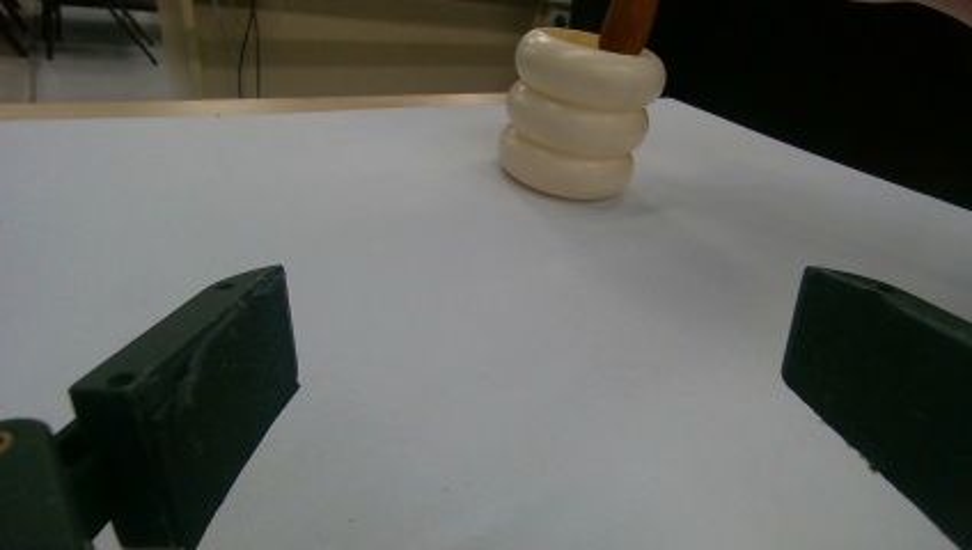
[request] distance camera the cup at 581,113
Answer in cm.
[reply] 32.2 centimeters
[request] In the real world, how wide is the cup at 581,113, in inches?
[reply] 3.8 inches
